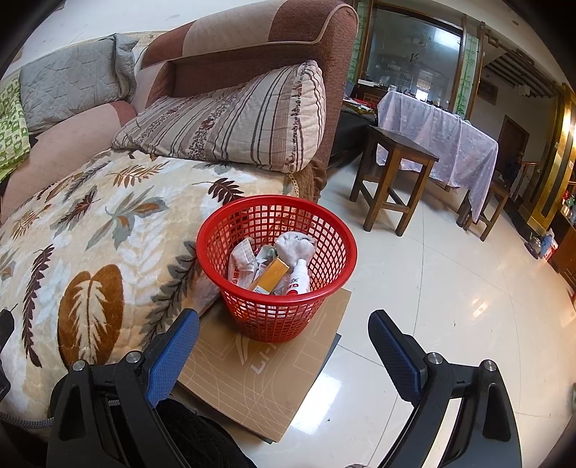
Depth of the cloth-covered table at pixel (446, 140) from the viewer? Roughly is fine.
110cm

What depth would a depth sensor at the camera report for the orange box at pixel (270, 275)? Roughly is fine.
32cm

Could you estimate how far the glossy tile floor at pixel (468, 306) is from the camera? Roughly is fine.
77cm

i need the depth for the grey-white wad at pixel (296, 247)
Roughly is fine.
35cm

Let me know the depth of the point at (241, 379). Roughly is fine.
31cm

So how far away from us is the white spray bottle at pixel (300, 277) in this picture? Roughly is fine.
30cm

Give the 3D distance separating the glossy tile floor at pixel (468, 306) and the cloth-covered table at pixel (446, 140). Roughly is fine.
112cm

Does the point at (431, 182) appear closer to the camera than the point at (208, 399) in this picture?
no

